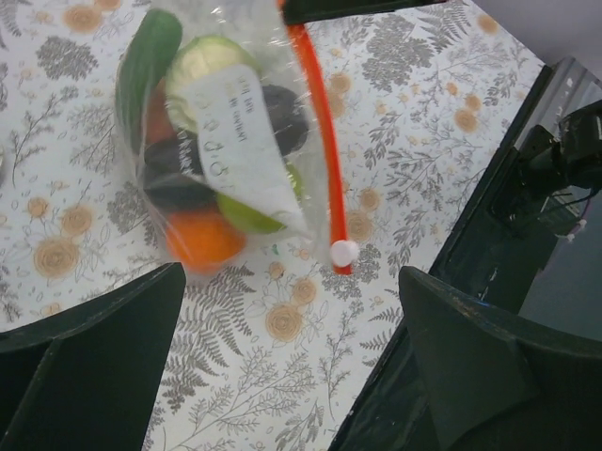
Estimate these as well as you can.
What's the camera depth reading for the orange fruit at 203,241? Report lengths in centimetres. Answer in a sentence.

The depth of the orange fruit at 203,241 is 31.4 centimetres.

